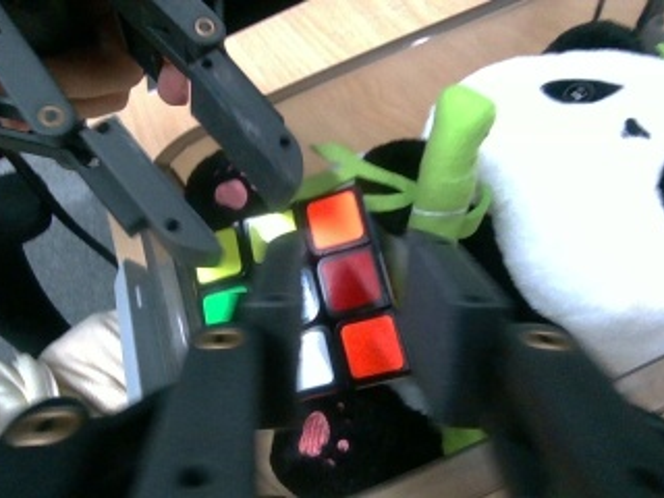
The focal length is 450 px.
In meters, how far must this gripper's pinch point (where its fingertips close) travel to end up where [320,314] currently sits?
0.016

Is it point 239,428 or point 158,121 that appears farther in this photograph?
point 158,121

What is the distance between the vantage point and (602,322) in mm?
142

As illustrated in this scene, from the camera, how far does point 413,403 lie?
122mm

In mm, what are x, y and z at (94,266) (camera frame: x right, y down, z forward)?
(-639, 47, 1179)

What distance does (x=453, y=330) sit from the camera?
7.7cm

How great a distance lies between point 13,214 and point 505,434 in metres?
0.465

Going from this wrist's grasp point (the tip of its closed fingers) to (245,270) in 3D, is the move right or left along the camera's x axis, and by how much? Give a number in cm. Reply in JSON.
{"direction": "left", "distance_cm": 3.0}

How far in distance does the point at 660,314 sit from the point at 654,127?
59 millimetres

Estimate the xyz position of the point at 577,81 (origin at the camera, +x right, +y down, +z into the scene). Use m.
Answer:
(0.090, -0.062, 0.170)

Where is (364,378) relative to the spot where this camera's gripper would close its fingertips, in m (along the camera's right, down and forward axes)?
(0.005, 0.027, 0.004)

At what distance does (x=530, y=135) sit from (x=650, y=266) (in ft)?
0.177

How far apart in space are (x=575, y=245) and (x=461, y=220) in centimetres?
3.4

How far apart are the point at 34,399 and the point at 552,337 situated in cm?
34.7

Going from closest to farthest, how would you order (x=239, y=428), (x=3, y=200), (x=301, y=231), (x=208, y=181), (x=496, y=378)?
(x=239, y=428) → (x=496, y=378) → (x=301, y=231) → (x=208, y=181) → (x=3, y=200)

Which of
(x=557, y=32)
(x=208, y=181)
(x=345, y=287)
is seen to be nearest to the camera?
(x=345, y=287)

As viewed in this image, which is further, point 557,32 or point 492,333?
point 557,32

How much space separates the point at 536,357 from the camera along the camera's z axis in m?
0.067

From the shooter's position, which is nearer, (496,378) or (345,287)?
(496,378)

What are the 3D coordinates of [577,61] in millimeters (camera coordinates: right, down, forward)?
(96, -74, 181)

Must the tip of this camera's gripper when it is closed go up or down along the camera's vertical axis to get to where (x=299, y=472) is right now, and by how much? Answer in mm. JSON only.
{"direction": "down", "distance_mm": 54}

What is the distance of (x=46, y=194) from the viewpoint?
1.381 ft

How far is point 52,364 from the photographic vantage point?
0.362m

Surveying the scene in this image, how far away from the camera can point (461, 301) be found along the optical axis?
77 millimetres

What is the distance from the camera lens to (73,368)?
350 mm

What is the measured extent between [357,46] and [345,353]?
37.8 centimetres

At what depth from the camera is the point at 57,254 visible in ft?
4.047
